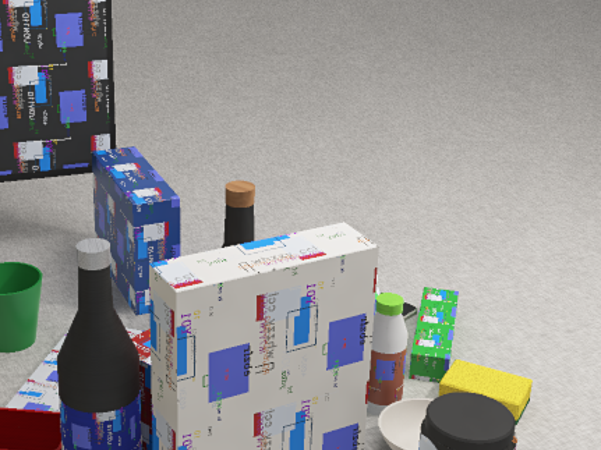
> Give me the depth of the cup at x=7, y=312.
1.32 metres
> Is the bottle at x=99, y=410 in excess of 2.4 metres from the lens? True or false?
False
> Looking at this photo, would you say the spot at pixel x=159, y=66 is nearer to the camera than the box at x=260, y=394? True or false?
False
> The bottle at x=99, y=410 from the box at x=260, y=394, distance?
0.15 metres
> nearer the camera? the spot at pixel x=470, y=328 or the spot at pixel x=292, y=390
The spot at pixel x=292, y=390
> Depth reading at the spot at pixel x=431, y=259?
1.64 metres
> What's the distance to the spot at pixel x=92, y=140 from the camera position?
1.58 metres
> The spot at pixel x=582, y=375 is it farther from camera than the spot at pixel x=271, y=55? True or false?
False
